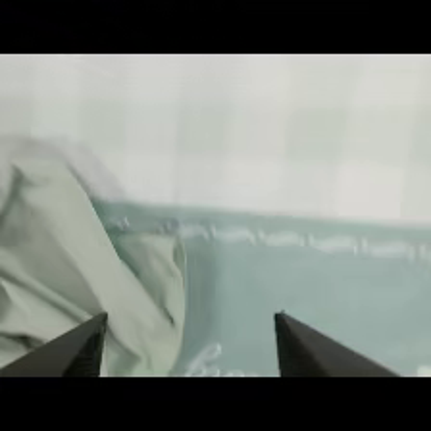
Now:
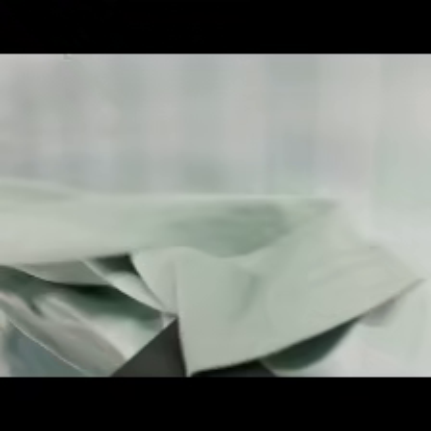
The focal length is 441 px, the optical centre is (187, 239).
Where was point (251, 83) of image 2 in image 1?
out of view
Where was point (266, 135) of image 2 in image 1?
out of view
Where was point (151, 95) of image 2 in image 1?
out of view
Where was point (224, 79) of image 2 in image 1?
out of view
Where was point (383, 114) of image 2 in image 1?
out of view
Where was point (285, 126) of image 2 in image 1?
out of view
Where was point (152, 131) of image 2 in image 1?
out of view
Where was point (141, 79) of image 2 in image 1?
out of view
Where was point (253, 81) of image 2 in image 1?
out of view
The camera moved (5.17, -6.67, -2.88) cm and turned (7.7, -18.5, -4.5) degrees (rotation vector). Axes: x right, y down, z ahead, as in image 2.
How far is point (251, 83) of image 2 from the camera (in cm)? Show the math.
Match in image 1: out of view, so can't triangulate
Estimated depth ≈ 31.4 cm
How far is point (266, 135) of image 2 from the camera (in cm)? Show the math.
Match in image 1: out of view, so can't triangulate
Estimated depth ≈ 31.7 cm
